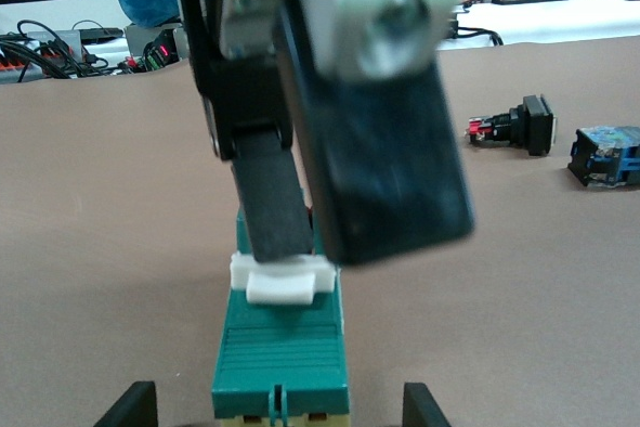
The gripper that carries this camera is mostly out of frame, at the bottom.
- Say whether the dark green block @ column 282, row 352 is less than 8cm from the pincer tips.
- Yes
